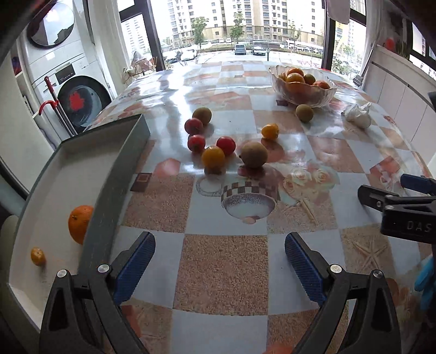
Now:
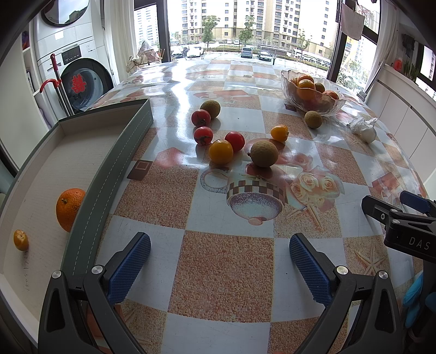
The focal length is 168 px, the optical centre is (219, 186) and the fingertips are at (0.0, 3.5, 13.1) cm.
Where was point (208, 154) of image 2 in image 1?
[202, 161]
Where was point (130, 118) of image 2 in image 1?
[127, 134]
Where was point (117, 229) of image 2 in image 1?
[124, 238]
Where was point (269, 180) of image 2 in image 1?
[261, 180]
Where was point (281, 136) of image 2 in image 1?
[272, 134]
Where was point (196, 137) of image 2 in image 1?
[190, 146]
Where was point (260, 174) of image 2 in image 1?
[252, 175]
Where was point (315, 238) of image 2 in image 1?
[310, 232]
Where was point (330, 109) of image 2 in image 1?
[321, 100]
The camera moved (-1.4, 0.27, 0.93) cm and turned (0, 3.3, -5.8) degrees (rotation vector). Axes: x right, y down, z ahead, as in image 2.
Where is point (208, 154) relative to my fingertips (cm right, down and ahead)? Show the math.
Same point in image 1: (202, 161)
Lens distortion: small
Without the rotation = (202, 161) rotated by (0, -3.3, 5.8) degrees = (195, 159)
Shift in x = 195 - 208 = -13 px
Pixels from centre = 195 - 219 = -24 px
Depth = (focal length * move right - pixels from centre * move ahead) / shift = (168 * (-1.4) - (-24) * 0.93) / (-13) = (-235.2 - (-22.32)) / (-13) = -212.88 / (-13) = 16.4 cm
Right of the camera = (x - centre x) * depth / focal length = (208 - 219) * 16.4 / 168 = -1.1 cm
Down from the camera = (y - centre y) * depth / focal length = (154 - 186) * 16.4 / 168 = -3.1 cm
Offset = (right, down, depth) - fingertips = (-1.1, -3.1, 16.4) - (0.0, 3.5, 13.1) = (-1.1, -6.6, 3.3) cm
Between the fingers? no
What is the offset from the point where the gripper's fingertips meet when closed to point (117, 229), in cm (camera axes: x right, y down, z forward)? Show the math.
Same point in image 1: (124, 238)
Lens distortion: large, but it has little effect on this depth
Without the rotation = (124, 238) rotated by (0, -3.3, 5.8) degrees = (106, 229)
Shift in x = 106 - 117 = -11 px
Pixels from centre = 106 - 219 = -113 px
Depth = (focal length * move right - pixels from centre * move ahead) / shift = (168 * (-1.4) - (-113) * 0.93) / (-11) = (-235.2 - (-105.09)) / (-11) = -130.11 / (-11) = 11.8 cm
Right of the camera ~ -8.5 cm
Down from the camera ~ 3.6 cm
Offset = (right, down, depth) - fingertips = (-8.5, 3.6, 11.8) - (0.0, 3.5, 13.1) = (-8.5, 0.1, -1.3) cm
Between the fingers? no
